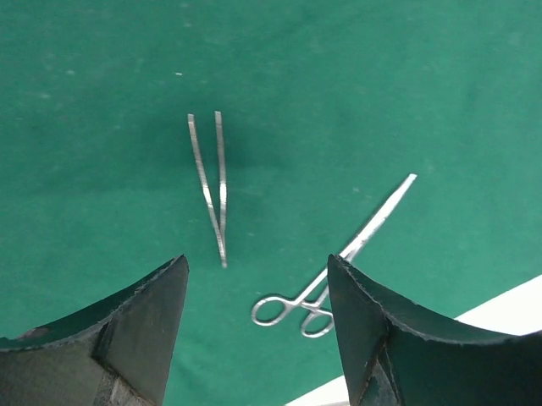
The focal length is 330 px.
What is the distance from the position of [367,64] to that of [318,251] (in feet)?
0.409

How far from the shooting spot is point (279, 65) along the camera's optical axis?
16.4 centimetres

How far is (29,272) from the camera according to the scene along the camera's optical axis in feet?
0.625

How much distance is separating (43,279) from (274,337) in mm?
171

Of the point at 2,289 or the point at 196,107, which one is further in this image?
the point at 2,289

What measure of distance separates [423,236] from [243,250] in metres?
0.139

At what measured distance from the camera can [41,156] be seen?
0.526ft

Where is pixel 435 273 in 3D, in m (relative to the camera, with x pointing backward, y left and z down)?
(-0.279, -0.135, 0.058)

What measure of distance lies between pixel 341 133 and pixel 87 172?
0.457 feet

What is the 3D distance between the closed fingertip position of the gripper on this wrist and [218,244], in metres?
0.070

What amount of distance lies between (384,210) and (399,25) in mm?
114

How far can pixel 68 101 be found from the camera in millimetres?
150

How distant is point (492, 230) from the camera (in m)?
0.268

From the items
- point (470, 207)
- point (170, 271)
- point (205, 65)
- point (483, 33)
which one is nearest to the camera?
point (170, 271)

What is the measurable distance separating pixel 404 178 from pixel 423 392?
177mm

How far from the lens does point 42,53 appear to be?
13.9cm

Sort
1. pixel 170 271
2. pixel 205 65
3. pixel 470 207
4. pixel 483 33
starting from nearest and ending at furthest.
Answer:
pixel 170 271 → pixel 205 65 → pixel 483 33 → pixel 470 207

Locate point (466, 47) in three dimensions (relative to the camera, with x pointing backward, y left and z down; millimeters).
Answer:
(-182, -106, -88)

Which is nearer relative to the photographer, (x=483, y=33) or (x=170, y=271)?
(x=170, y=271)

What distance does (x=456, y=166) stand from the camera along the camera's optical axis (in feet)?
0.734

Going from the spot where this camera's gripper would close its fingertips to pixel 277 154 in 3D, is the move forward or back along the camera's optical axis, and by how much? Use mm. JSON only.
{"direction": "forward", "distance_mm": 41}

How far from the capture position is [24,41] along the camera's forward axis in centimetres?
13.6

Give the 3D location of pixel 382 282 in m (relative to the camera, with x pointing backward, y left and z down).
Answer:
(-0.268, -0.086, 0.062)

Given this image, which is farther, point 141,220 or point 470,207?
point 470,207

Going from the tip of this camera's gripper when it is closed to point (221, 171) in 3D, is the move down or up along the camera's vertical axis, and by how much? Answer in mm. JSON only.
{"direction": "up", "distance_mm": 44}

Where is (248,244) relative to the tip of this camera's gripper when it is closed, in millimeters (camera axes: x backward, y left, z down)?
(-69, 10, 1)

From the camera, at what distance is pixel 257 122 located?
17.7cm
